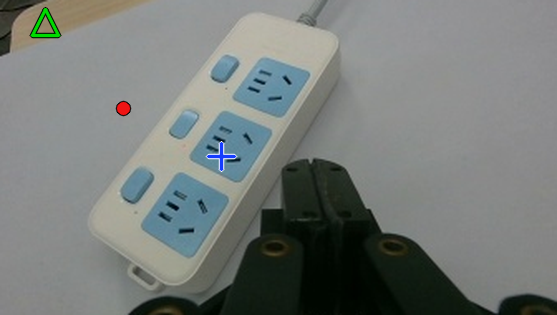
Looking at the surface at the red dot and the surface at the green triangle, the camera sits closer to the surface at the red dot.
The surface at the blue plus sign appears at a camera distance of 187 mm.
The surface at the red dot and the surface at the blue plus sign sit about 111 mm from each other.
